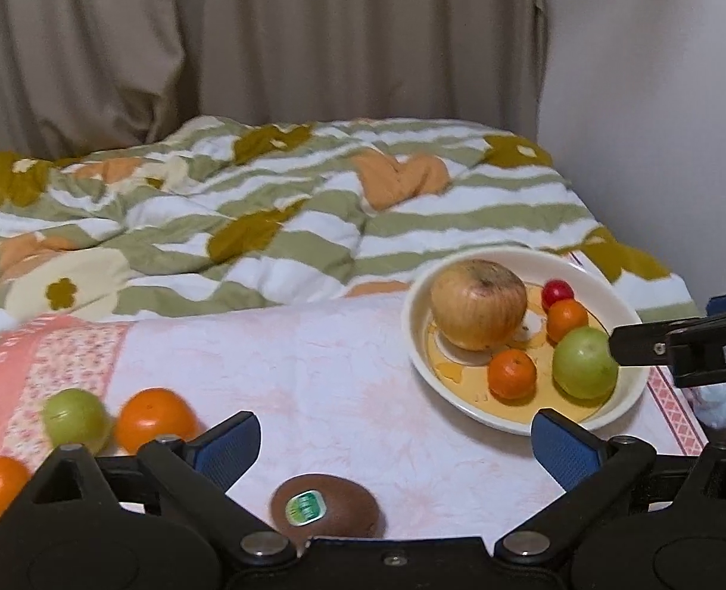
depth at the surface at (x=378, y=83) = 1314mm
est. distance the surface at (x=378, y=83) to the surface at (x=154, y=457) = 1422mm
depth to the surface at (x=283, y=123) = 1277mm
